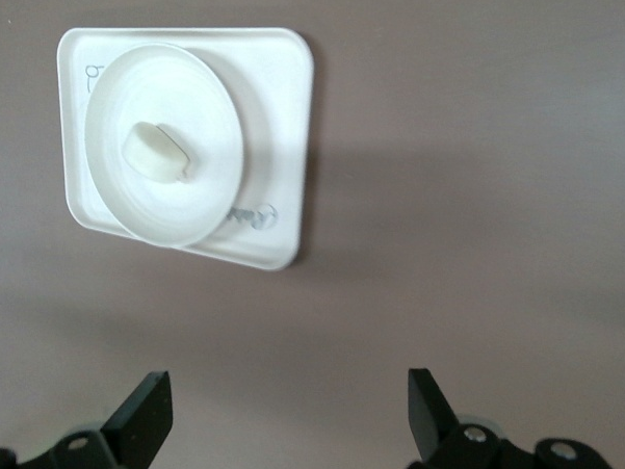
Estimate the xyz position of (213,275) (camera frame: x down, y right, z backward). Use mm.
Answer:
(45, -109, -445)

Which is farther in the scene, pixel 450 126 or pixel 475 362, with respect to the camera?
pixel 475 362

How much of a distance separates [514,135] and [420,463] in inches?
11.37

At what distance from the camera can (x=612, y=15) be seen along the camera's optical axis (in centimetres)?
27.2

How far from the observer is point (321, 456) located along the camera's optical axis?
1.452ft

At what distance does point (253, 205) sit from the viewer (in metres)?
0.41

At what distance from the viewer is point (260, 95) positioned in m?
0.38

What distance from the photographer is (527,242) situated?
0.32m

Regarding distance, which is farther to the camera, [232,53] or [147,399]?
[232,53]

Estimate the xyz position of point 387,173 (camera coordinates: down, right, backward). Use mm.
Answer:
(-54, 66, -352)

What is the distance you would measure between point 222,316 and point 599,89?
15.85 inches

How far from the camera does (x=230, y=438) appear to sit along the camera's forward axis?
0.49m

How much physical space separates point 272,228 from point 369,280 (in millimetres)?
108

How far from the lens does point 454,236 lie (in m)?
0.34

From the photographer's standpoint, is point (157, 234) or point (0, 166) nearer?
point (157, 234)

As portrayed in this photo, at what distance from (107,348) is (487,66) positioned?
54.6cm

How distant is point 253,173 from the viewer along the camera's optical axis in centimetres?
39.7

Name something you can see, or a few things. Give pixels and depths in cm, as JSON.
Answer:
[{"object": "plate", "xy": [205, 115], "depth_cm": 40.3}, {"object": "bun", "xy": [161, 150], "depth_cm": 39.7}, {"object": "tray", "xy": [287, 134], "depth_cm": 37.6}]
